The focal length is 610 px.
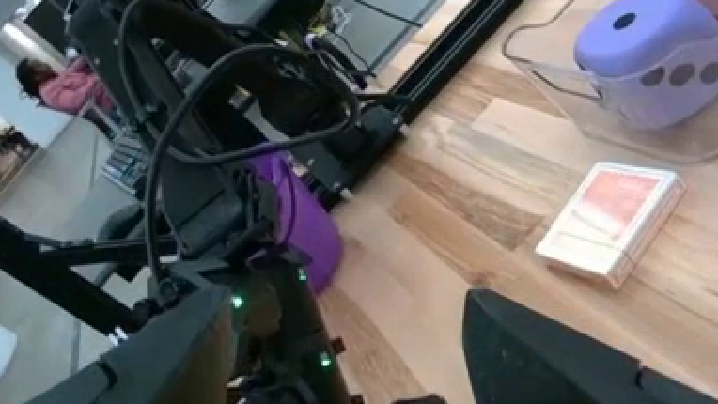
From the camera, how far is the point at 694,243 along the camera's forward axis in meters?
0.43

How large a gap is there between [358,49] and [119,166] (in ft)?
7.43

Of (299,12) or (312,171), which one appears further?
(299,12)

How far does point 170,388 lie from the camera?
0.07m

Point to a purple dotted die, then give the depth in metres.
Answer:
[653, 51], 0.457 metres

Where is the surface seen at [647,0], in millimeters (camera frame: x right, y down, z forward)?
(212, -149, 480)

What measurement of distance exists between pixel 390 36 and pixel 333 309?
2.75 metres

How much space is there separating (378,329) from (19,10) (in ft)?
17.01

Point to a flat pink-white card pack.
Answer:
(609,218)

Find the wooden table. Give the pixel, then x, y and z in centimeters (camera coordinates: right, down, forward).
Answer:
[499, 224], at (12.3, 2.0, 56.4)

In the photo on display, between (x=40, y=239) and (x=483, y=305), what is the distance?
26.73 inches

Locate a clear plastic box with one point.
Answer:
[707, 121]

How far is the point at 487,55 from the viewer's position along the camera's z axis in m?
0.77

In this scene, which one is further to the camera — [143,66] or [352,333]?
[352,333]

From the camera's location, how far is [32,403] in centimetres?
6.2

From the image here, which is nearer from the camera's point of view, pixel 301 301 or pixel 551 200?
pixel 301 301

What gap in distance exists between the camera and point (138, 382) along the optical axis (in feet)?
0.22

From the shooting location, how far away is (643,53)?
459mm

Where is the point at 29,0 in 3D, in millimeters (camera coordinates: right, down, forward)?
(-2663, -1627, 4681)

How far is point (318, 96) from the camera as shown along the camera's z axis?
26.74 inches

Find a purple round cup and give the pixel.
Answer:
[307,233]

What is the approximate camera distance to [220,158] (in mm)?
410
